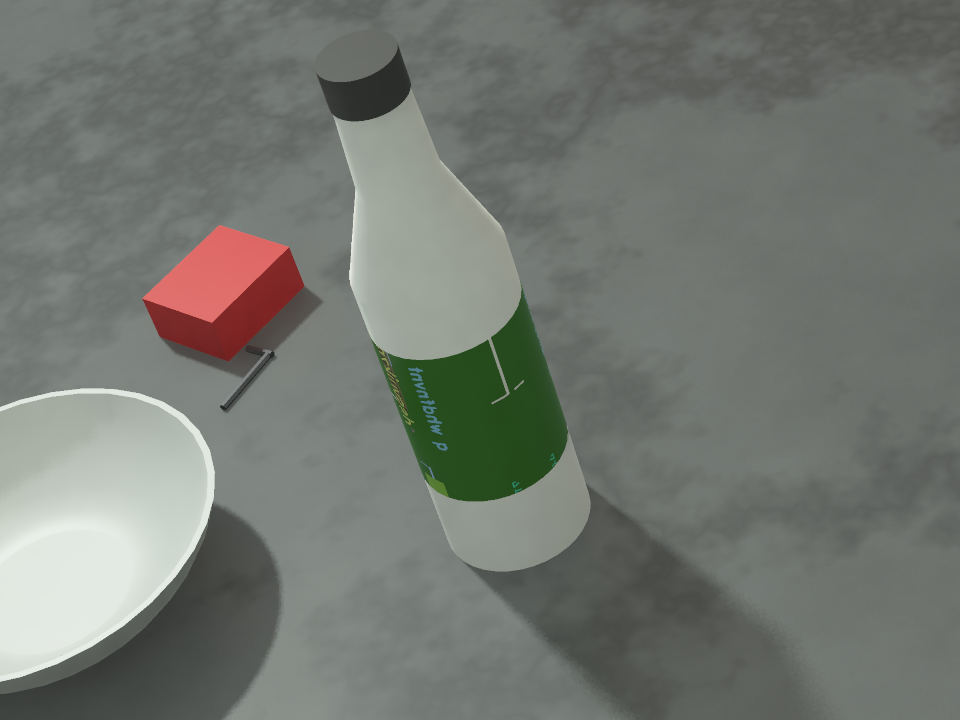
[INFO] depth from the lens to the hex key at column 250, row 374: 44.0 inches
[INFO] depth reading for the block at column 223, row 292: 44.6 inches
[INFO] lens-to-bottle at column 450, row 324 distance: 35.6 inches
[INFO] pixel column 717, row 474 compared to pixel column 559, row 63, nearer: pixel column 717, row 474
